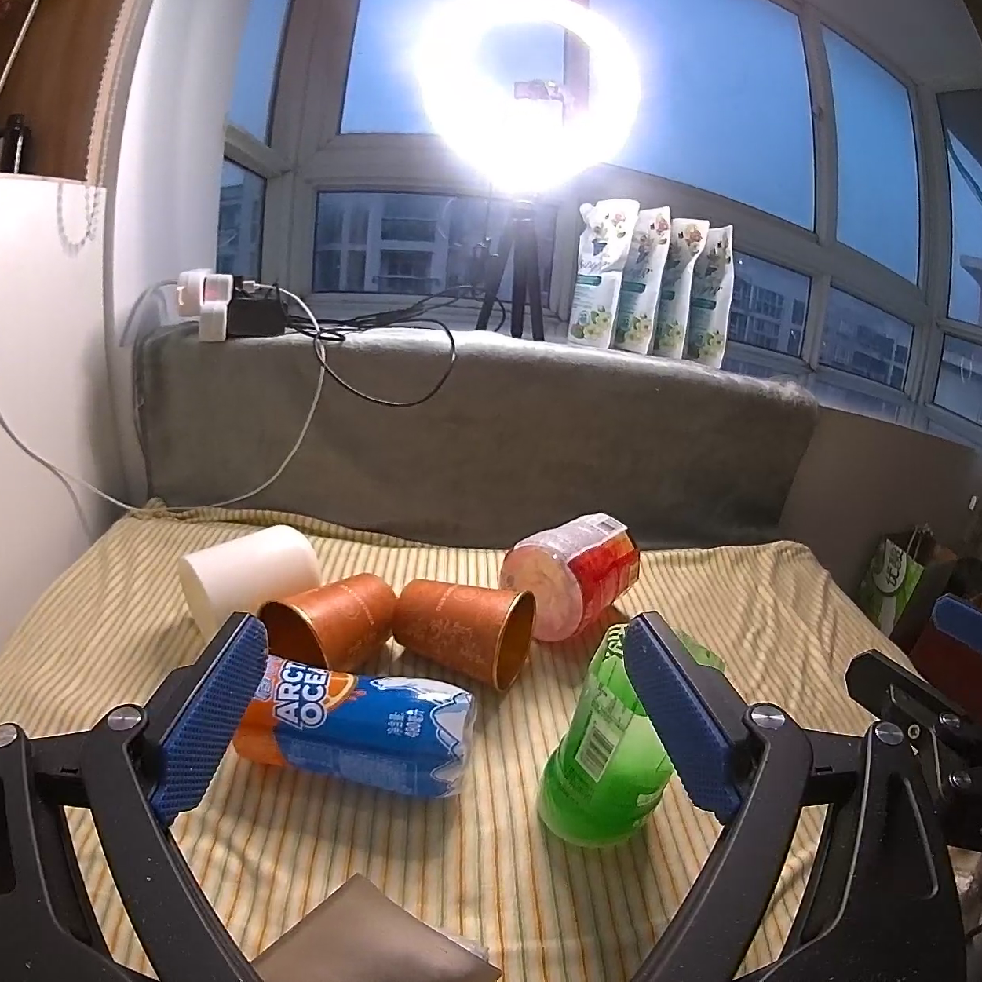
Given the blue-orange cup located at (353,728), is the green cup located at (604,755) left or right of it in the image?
right

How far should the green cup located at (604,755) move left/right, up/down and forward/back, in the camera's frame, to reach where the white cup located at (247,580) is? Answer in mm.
203 millimeters left, 48 millimeters up, 135 millimeters forward

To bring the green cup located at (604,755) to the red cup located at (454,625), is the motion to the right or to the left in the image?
left

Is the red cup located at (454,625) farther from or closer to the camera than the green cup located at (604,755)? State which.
farther

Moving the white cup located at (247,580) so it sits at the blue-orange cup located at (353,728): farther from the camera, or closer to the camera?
closer

